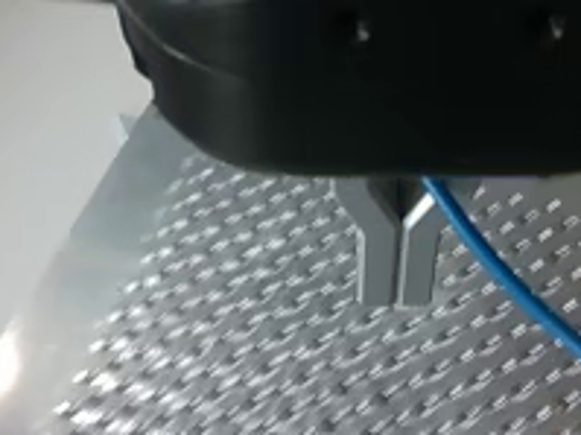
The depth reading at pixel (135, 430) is 0.430m.
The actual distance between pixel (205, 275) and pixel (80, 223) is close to 0.092m.
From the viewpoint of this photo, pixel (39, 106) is 1.669m away.
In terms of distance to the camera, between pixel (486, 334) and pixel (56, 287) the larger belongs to pixel (56, 287).
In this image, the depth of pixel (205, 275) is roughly 0.481m.
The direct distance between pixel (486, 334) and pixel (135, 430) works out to 0.176m.
